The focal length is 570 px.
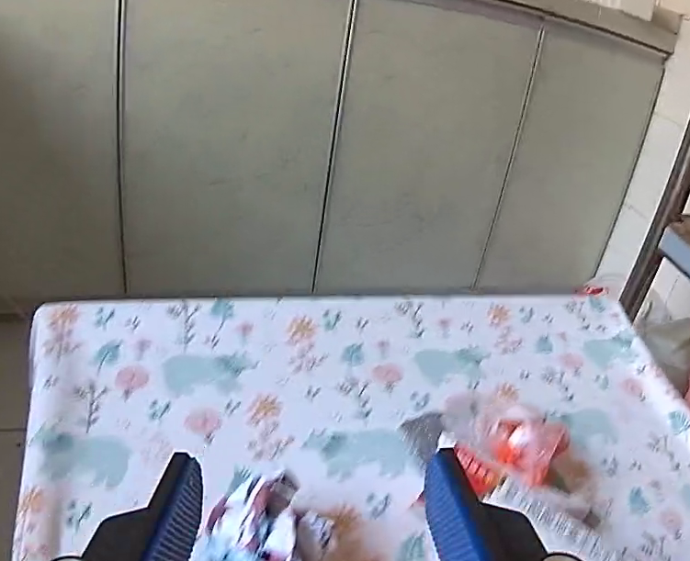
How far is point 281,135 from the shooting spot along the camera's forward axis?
102.4cm

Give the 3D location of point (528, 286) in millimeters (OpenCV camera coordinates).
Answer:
(474, 12, 1410)

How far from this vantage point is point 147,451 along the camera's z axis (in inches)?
12.41

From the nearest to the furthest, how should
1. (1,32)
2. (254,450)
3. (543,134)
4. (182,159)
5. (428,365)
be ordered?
1. (254,450)
2. (428,365)
3. (1,32)
4. (182,159)
5. (543,134)

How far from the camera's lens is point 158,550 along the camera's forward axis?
0.263 ft

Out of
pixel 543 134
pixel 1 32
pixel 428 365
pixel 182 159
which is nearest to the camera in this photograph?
pixel 428 365

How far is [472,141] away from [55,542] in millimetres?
1067

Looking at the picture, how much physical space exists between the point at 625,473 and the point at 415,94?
2.791ft

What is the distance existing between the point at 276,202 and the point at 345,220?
0.154 m

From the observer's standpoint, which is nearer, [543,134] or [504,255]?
[543,134]

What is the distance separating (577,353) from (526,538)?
42.5 cm

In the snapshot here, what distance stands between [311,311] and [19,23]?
0.763m

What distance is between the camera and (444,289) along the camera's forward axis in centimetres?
134.3

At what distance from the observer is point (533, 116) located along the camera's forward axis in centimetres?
113.2

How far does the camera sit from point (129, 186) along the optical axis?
3.257 ft

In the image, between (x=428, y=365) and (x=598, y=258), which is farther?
(x=598, y=258)

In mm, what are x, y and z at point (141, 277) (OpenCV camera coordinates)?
(-415, -9, 1106)

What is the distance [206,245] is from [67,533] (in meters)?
0.886

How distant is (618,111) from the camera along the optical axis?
3.840 feet

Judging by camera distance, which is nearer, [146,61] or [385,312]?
[385,312]

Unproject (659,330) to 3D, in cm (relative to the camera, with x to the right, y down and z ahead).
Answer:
(48.6, 6.9, 77.8)

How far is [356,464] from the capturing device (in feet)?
1.102

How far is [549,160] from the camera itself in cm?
120.2
